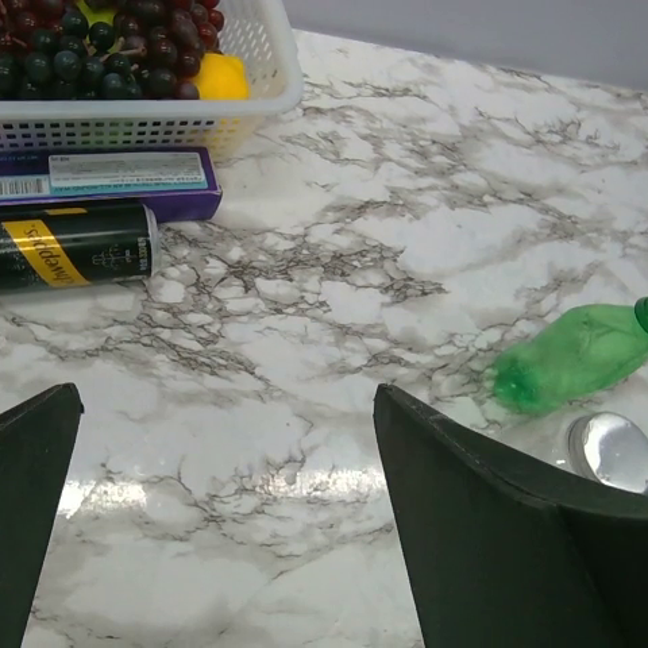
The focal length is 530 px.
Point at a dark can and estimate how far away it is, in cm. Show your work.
Pixel: (29, 249)
Opposite edges: (45, 210), (52, 288)
Apparent size = √((52 − 45)² + (288 − 210)²) = 78 px
Actual size ≈ 5.5 cm
Distance = focal length × actual size / apparent size = 530 × 5.5 / 78 = 37.4 cm
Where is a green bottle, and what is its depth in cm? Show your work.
Pixel: (596, 344)
Opposite edges: (571, 309), (603, 388)
Apparent size = √((603 − 571)² + (388 − 309)²) = 85 px
Actual size ≈ 6.0 cm
Distance = focal length × actual size / apparent size = 530 × 6.0 / 85 = 37.4 cm
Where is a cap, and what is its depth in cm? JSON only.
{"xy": [613, 455], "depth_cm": 30.6}
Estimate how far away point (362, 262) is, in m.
0.483
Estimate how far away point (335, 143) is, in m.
0.537
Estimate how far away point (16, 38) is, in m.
0.374
